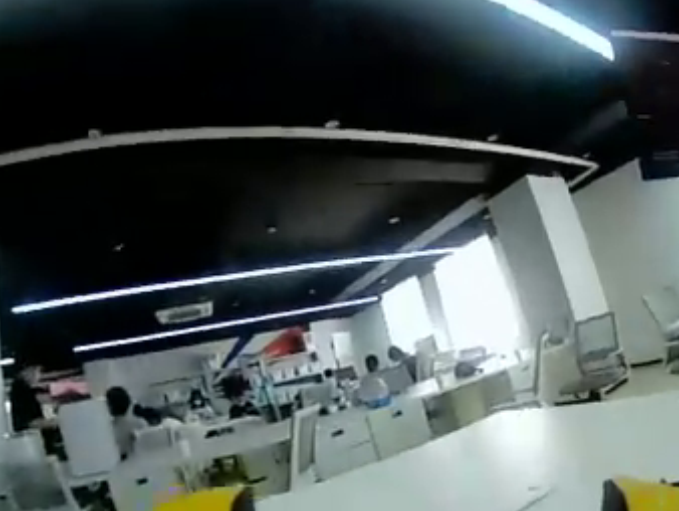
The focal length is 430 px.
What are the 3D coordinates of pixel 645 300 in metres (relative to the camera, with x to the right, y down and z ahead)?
(2.054, 0.275, 2.316)

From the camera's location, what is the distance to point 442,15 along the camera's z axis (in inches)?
91.89

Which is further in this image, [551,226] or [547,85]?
[551,226]

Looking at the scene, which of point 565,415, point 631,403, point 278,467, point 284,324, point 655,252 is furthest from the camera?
point 284,324

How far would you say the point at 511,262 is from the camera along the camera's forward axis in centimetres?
488.5

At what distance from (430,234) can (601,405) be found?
5103 mm

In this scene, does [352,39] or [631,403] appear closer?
[631,403]

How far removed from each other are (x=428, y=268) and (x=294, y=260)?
1.966 meters

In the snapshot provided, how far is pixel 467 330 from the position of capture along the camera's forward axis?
5887 millimetres

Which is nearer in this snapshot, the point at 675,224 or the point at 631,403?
the point at 631,403

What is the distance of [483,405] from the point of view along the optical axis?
3086 mm

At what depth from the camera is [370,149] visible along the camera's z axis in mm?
3662

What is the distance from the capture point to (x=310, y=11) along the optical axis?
7.055 ft

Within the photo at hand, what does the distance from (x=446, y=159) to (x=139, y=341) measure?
4.677m

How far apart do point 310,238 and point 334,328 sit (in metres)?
1.418

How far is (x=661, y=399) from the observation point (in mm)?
703

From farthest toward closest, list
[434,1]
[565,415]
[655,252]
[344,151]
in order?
1. [655,252]
2. [344,151]
3. [434,1]
4. [565,415]

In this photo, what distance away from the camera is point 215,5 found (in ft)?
6.369

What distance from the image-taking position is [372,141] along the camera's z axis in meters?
3.552

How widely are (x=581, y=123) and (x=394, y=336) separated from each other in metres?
3.602

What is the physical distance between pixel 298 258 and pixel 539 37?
3865mm

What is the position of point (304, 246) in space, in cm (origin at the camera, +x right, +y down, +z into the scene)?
(-43.5, -11.4, 522.7)

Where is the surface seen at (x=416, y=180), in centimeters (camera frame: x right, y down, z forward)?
(79.7, -80.1, 438.3)
